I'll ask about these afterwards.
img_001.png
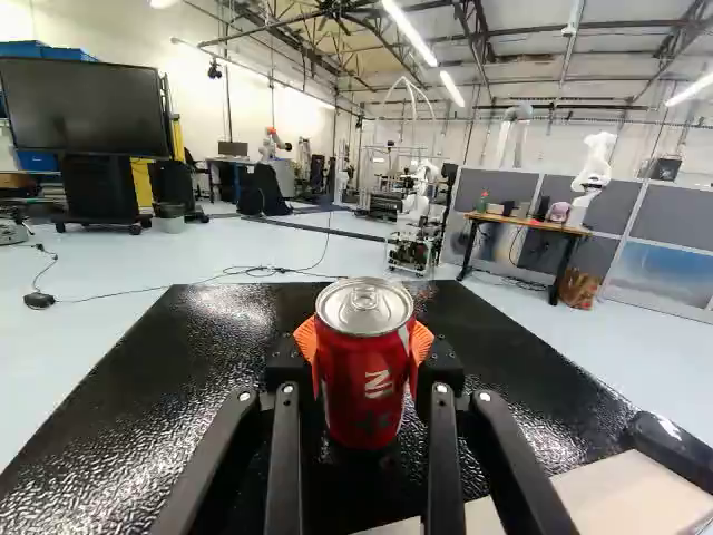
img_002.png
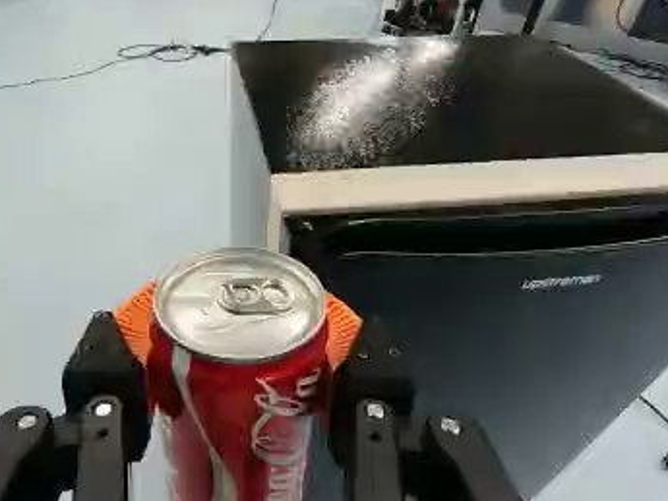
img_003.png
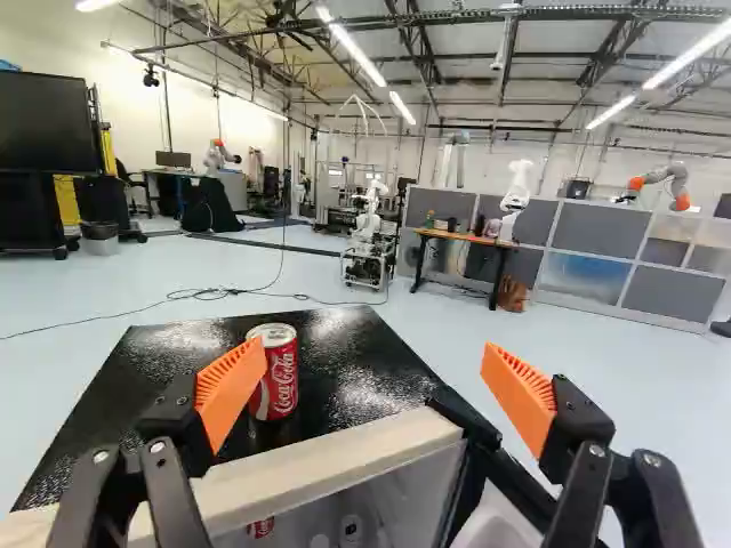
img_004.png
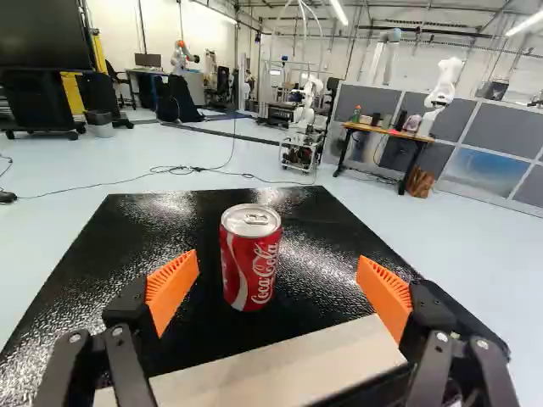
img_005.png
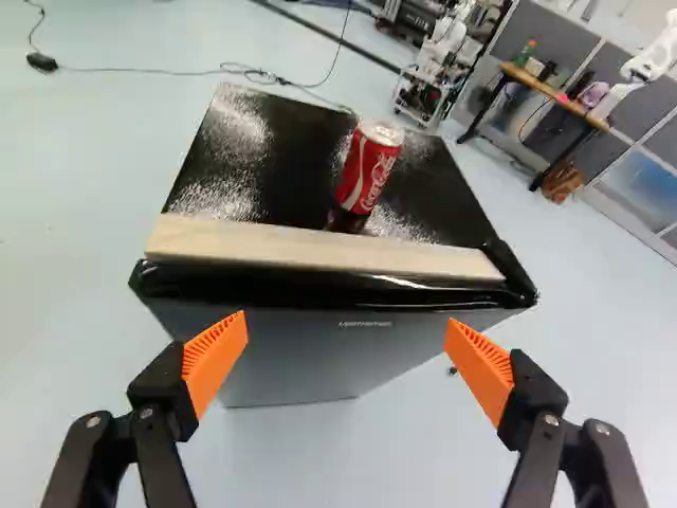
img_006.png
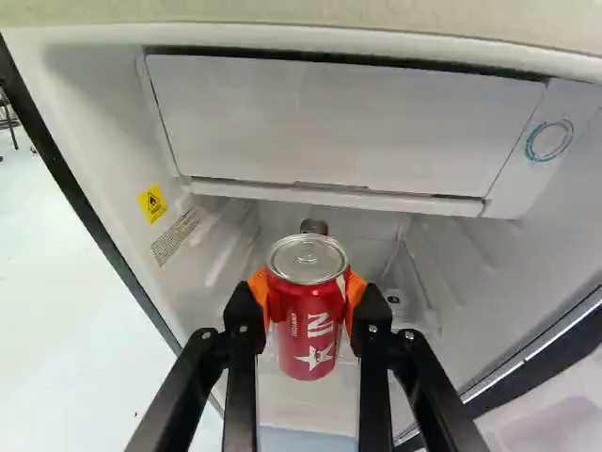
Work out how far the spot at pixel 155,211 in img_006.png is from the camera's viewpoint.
~0.23 m.
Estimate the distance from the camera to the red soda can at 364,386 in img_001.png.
~0.16 m.
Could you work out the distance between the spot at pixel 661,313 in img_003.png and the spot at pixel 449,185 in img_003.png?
~2.94 m.
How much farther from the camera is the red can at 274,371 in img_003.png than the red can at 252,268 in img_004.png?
0.12 m.
